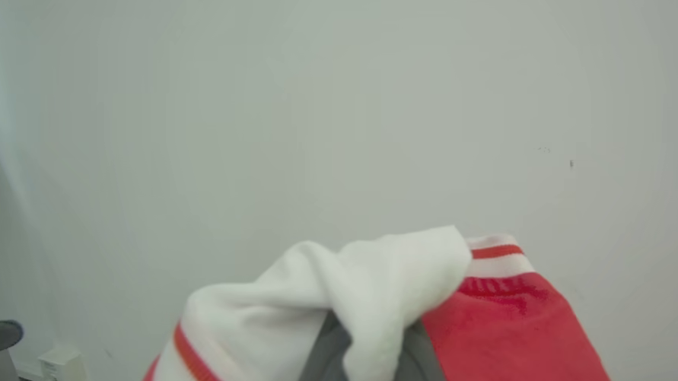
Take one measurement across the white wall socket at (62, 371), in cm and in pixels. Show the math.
True span ≈ 8.8 cm
Opposite edges: (43, 376), (83, 367)
Span in pixels = sqrt((83 - 43)^2 + (376 - 367)^2) = 41 px
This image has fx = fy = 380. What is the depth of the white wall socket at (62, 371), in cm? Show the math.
Distance = focal length * true span / span in pixels = 380 * 8.8 / 41 = 81.6 cm
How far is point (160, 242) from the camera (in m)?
0.640
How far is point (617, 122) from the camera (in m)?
0.413
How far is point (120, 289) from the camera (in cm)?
70.0
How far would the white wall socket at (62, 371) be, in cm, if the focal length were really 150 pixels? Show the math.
Distance = focal length * true span / span in pixels = 150 * 8.8 / 41 = 32.2 cm
